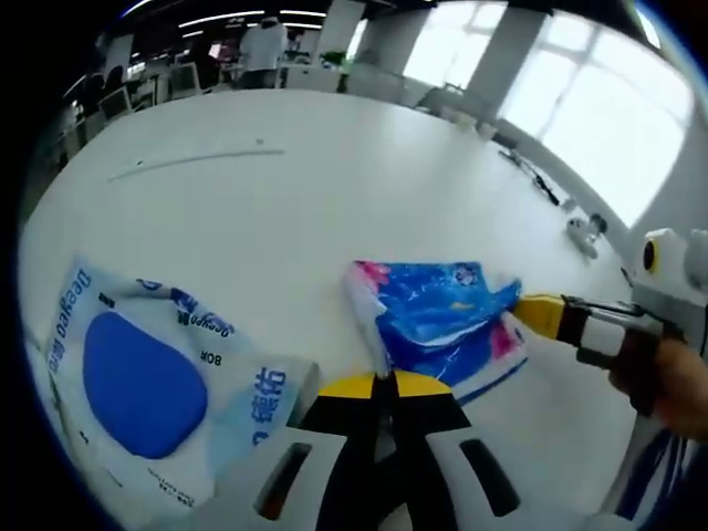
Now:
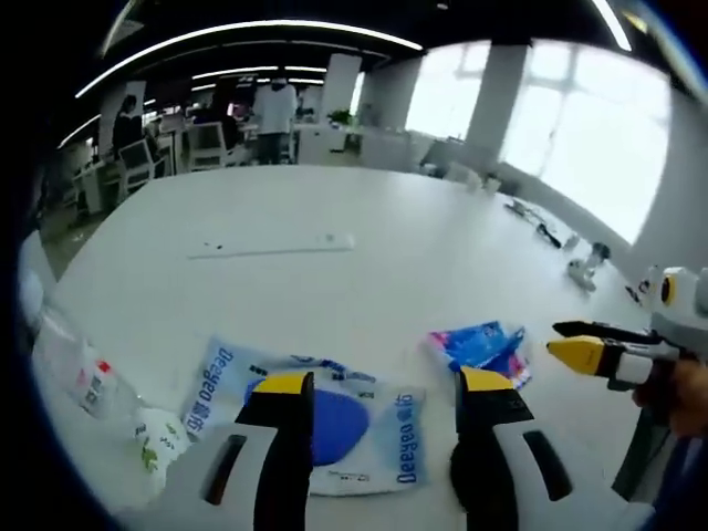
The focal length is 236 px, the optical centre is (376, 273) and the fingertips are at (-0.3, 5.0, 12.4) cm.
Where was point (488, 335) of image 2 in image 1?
[462, 282]
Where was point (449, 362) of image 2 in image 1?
[378, 314]
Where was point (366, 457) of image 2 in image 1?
[197, 468]
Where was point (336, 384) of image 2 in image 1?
[180, 331]
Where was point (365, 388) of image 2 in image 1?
[210, 346]
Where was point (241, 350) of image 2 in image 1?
[100, 272]
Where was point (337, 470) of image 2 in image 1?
[158, 472]
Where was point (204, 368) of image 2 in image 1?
[61, 295]
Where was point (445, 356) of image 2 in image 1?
[374, 303]
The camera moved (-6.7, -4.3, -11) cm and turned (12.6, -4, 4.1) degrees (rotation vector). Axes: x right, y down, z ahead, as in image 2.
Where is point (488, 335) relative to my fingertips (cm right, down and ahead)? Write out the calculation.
Same point in image 1: (462, 282)
Lens distortion: too large to triangulate
Estimated depth ≈ 29.0 cm
Right of the camera ≈ 15.4 cm
Down from the camera ≈ 8.6 cm
Offset = (right, down, depth) − fingertips = (15.4, 8.6, 29.0) − (-0.3, 5.0, 12.4) = (15.7, 3.6, 16.6) cm
Between the fingers? no
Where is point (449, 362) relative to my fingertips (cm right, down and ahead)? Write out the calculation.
Same point in image 1: (378, 314)
Lens distortion: too large to triangulate
Estimated depth ≈ 21.7 cm
Right of the camera ≈ 7.4 cm
Down from the camera ≈ 9.0 cm
Offset = (right, down, depth) − fingertips = (7.4, 9.0, 21.7) − (-0.3, 5.0, 12.4) = (7.7, 4.0, 9.3) cm
Between the fingers? no
